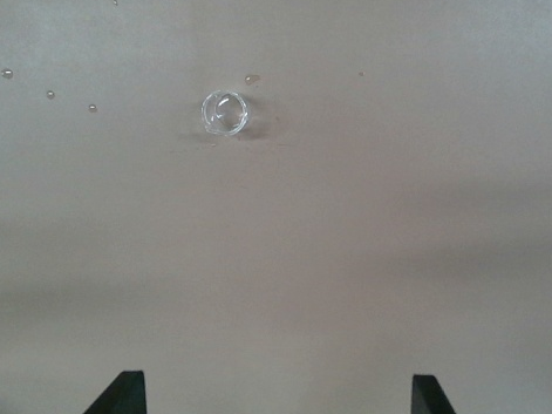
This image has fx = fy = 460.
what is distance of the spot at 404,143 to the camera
Estimated at 55.0 centimetres.
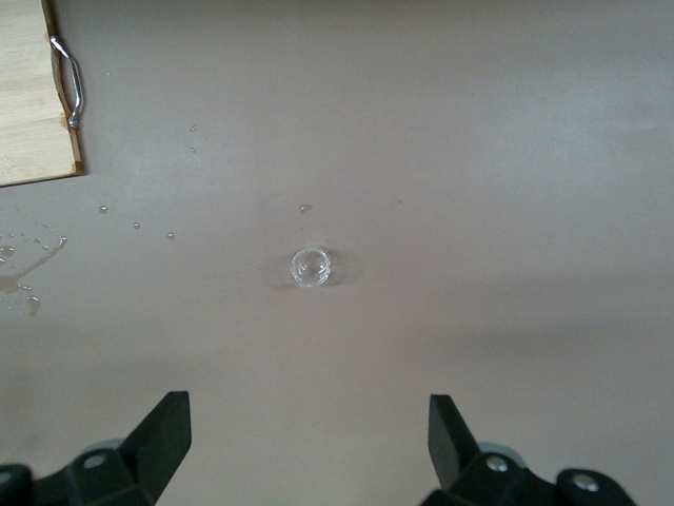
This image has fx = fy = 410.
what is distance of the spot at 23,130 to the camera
Estimated at 54.1 centimetres.
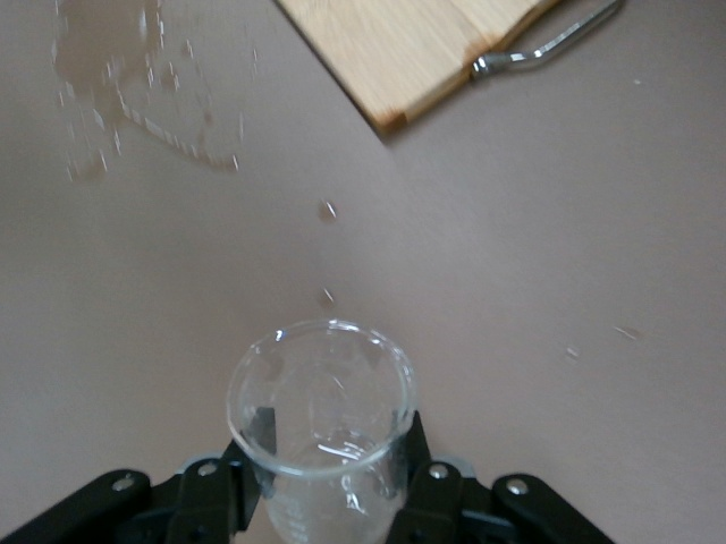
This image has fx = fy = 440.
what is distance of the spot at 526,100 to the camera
Estimated at 24.5 centimetres.
